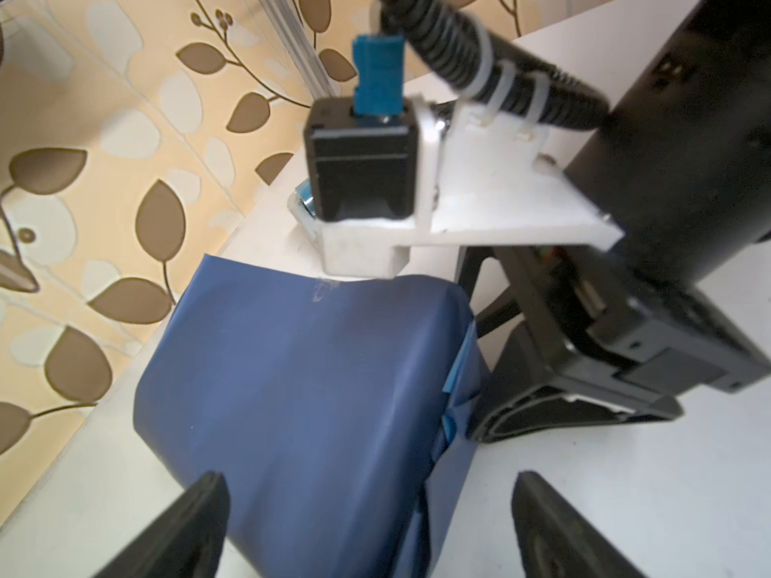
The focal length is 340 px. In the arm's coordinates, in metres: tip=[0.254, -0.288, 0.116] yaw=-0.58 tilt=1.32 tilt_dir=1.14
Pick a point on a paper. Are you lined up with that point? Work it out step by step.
Paper: at (298, 374)
Where the gripper would land if it went straight down: (481, 569)
Error right in the image ≈ -0.058 m
Error up in the image ≈ 0.073 m
Image right, in the arm's axes = (cos(yaw), sin(yaw)) = (cos(-0.58), sin(-0.58)) = (0.836, -0.548)
Image up, in the arm's axes = (-sin(yaw), cos(yaw)) = (0.548, 0.836)
Move = error right × image right + error up × image up = -0.058 × (0.836, -0.548) + 0.073 × (0.548, 0.836) = (-0.008, 0.093) m
Target = tip + move = (0.254, -0.288) + (-0.008, 0.093) = (0.246, -0.195) m
Length of the move = √((-0.008)² + 0.093²) = 0.093 m
Lined up (within 0.02 m)? 0.093 ≥ 0.02, so no
